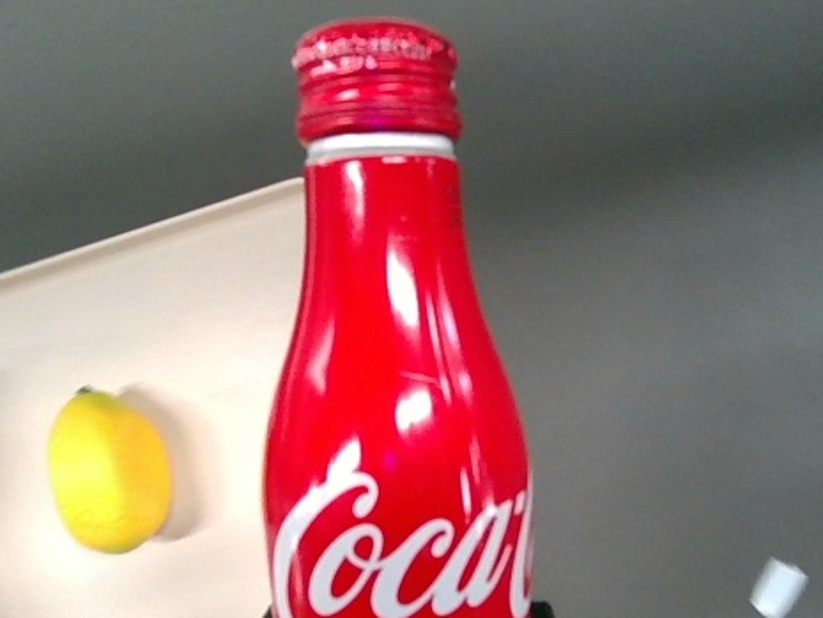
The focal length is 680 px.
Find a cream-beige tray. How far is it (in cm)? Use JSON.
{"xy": [68, 347], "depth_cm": 37.9}
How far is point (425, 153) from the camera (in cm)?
10.5
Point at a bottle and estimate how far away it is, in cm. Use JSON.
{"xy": [399, 455], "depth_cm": 10.2}
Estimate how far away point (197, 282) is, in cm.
37.3
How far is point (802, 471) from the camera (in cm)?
36.6
